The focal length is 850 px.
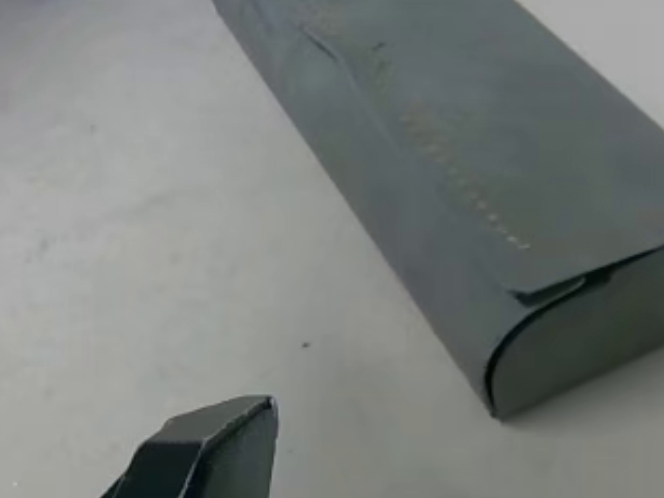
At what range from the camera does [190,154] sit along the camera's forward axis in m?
0.22

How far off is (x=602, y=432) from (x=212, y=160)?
11.5 centimetres

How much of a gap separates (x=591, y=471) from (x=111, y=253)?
0.373 ft

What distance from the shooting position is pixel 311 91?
0.627 ft

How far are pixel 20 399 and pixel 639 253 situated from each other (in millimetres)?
119

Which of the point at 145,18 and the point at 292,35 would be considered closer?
the point at 292,35

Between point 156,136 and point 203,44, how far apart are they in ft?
0.14

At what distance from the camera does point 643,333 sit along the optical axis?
0.15 m

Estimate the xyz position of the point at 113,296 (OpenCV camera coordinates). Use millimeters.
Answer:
(-46, 10, 185)

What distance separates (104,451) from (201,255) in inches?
2.00

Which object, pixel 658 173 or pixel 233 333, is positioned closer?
pixel 658 173

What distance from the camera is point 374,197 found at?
6.69 inches

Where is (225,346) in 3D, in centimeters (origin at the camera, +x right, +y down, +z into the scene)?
(-2.1, 2.0, 17.1)

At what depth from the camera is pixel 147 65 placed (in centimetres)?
24.6

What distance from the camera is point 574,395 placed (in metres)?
0.15

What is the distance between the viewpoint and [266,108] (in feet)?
0.74

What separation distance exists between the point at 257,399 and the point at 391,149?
68mm

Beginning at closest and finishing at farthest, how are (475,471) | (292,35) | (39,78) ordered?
(475,471) → (292,35) → (39,78)

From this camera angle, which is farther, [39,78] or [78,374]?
[39,78]

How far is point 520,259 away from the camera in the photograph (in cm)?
13.5

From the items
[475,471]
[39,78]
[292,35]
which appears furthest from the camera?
[39,78]

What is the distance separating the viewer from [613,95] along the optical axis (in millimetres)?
170

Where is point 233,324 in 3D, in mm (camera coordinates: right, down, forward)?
(-20, 16, 175)
